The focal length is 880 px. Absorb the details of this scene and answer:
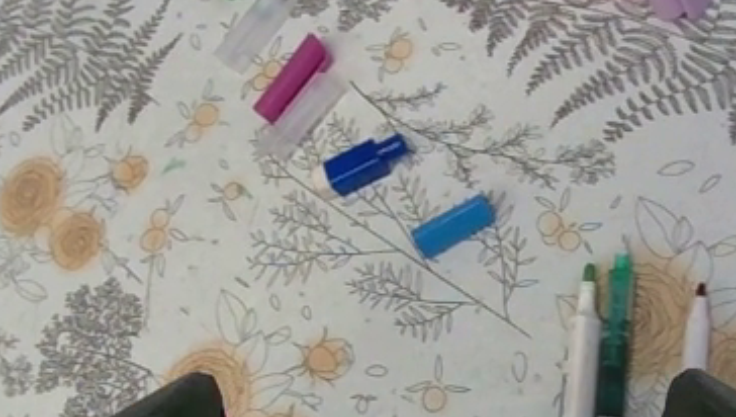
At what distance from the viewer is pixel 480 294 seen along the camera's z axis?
32.2 centimetres

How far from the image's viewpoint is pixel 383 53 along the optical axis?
38.0cm

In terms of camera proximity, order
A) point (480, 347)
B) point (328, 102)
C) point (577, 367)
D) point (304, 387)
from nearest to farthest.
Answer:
point (577, 367), point (480, 347), point (304, 387), point (328, 102)

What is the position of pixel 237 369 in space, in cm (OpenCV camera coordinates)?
(-5.1, 6.5, 35.2)

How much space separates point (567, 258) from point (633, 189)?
35mm

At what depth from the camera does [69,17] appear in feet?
1.530

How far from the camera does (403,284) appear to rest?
0.336m

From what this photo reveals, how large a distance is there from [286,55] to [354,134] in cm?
5.7

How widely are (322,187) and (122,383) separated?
0.118 metres

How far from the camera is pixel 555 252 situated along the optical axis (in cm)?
31.6

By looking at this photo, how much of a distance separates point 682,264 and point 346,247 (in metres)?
0.130

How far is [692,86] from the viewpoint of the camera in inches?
12.54

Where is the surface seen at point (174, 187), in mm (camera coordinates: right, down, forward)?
(-84, -9, 399)

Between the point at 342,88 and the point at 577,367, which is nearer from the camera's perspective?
the point at 577,367

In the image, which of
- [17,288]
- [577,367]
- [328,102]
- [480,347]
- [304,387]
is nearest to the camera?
[577,367]

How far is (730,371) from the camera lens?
10.85 inches

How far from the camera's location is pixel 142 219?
0.399 metres

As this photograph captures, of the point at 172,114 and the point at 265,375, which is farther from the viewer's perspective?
the point at 172,114

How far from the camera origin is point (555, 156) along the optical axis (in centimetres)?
33.0

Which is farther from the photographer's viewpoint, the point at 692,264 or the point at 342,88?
the point at 342,88

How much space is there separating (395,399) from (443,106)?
12.0 cm

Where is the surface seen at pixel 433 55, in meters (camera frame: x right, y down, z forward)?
(0.028, -0.063, 0.369)

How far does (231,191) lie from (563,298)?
0.507 ft
